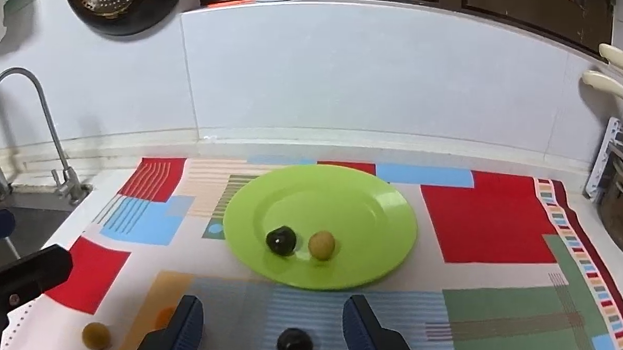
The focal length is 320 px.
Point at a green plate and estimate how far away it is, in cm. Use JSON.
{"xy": [373, 191], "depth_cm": 39.4}
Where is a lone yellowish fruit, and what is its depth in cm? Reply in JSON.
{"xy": [97, 335], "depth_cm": 24.0}
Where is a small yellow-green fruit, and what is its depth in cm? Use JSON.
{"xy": [322, 246], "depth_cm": 31.3}
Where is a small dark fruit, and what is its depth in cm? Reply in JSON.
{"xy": [280, 241], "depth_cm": 31.7}
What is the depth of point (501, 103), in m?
0.364
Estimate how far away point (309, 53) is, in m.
0.385
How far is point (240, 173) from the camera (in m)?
0.464
